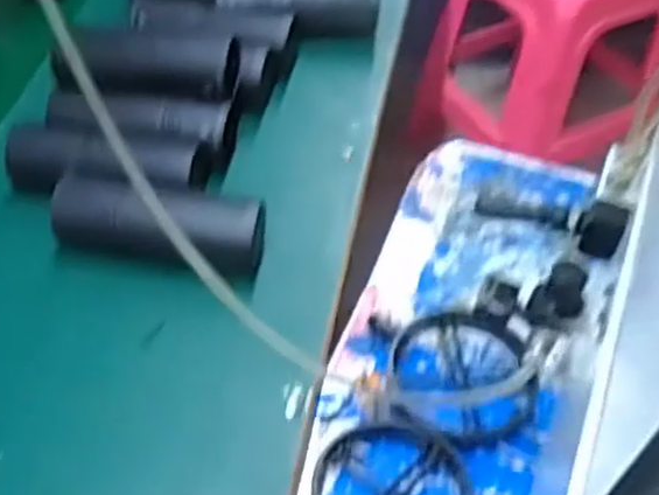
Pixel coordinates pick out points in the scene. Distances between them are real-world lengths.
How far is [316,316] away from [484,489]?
16.3 cm

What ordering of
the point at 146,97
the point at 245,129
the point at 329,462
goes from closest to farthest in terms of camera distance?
the point at 329,462 < the point at 146,97 < the point at 245,129

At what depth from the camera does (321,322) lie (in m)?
0.581

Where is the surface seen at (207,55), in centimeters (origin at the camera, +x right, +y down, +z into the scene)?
(-10.9, -16.7, 67.9)

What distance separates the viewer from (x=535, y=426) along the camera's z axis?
564 mm

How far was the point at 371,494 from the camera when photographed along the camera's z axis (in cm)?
51.5

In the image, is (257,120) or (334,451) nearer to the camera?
(334,451)

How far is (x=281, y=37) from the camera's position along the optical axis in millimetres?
734

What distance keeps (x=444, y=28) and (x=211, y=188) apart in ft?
3.707

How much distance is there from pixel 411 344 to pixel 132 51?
345 mm

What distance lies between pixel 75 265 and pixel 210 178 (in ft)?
0.494

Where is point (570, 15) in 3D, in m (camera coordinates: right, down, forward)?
(0.395, -0.389, 1.422)

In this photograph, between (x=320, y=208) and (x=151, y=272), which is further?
(x=320, y=208)

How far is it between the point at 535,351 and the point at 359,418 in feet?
0.468

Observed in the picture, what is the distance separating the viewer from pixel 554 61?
144.5 cm

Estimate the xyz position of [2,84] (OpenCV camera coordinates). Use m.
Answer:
(-0.369, -0.185, 0.845)

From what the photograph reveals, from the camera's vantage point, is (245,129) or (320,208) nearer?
(320,208)

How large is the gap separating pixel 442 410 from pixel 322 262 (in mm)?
150

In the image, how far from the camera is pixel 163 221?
430 mm

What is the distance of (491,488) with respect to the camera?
1.743 feet

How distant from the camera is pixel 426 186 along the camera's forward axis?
0.723 metres

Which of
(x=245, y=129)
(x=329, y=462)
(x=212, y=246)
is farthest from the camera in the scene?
(x=245, y=129)

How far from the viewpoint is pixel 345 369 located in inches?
23.16
